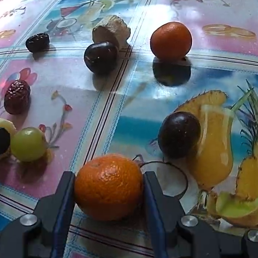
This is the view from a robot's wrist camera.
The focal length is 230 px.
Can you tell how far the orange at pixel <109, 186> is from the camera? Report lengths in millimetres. 102 millimetres.
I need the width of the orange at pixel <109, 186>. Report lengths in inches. 1.3 inches.
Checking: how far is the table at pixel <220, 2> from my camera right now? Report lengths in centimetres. 20.9 centimetres.
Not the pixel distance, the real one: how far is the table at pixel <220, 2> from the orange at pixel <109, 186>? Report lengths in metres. 0.237 metres.
